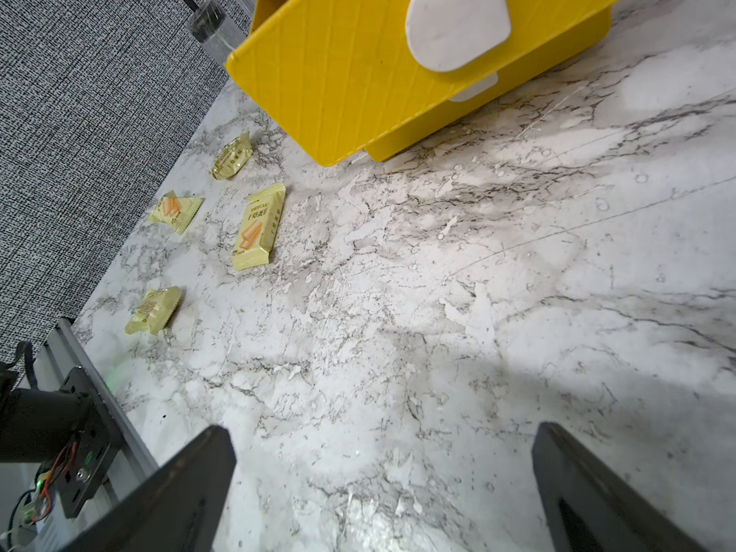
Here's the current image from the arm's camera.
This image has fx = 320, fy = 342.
Can you tell how far the surface at <157, 60> is from the camera?
about 65.3 cm
Now find how far the surface at <474, 356> is from the surface at <157, 60>.
about 81.7 cm
Check which of the surface at <474, 356> and the surface at <309, 196> is farther from the camera.
the surface at <309, 196>
What depth would a depth sensor at the camera report for the surface at <702, 197>?
about 14.6 cm
